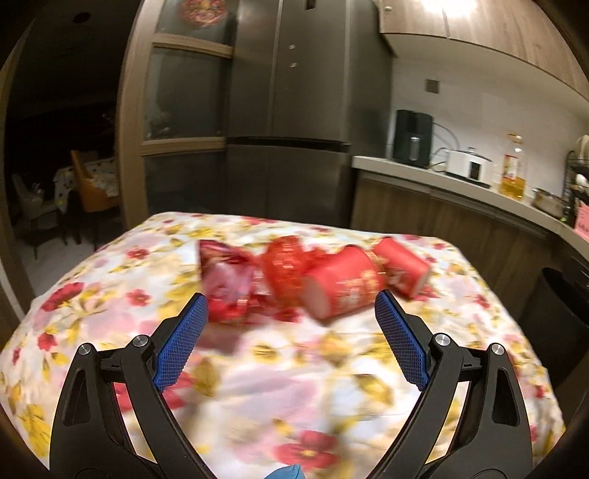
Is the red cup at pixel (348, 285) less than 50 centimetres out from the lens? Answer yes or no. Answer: Yes.
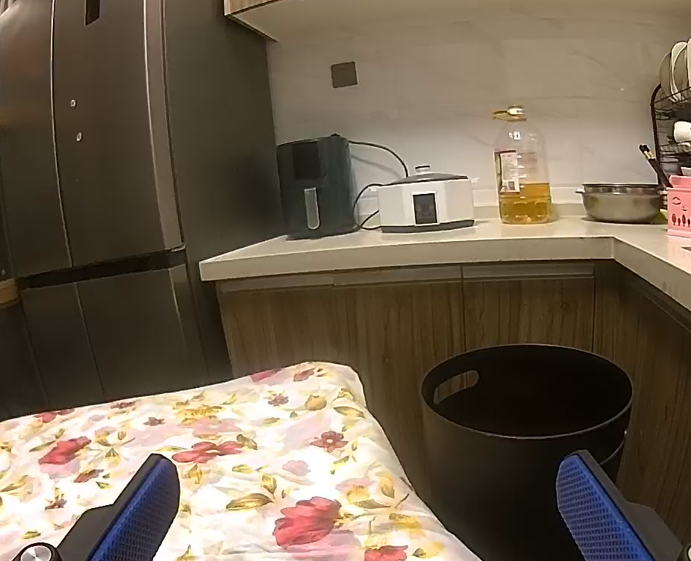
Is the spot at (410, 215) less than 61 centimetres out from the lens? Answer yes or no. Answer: No.
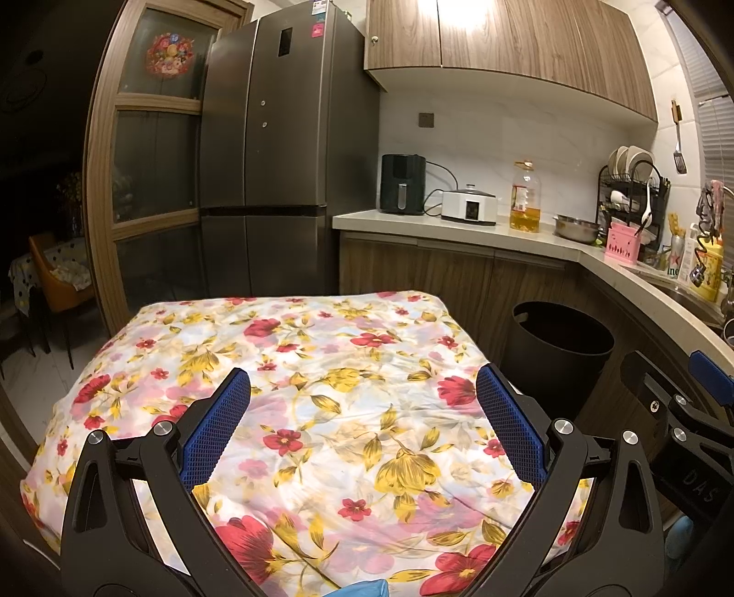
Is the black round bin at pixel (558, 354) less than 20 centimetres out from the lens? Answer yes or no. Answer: No.
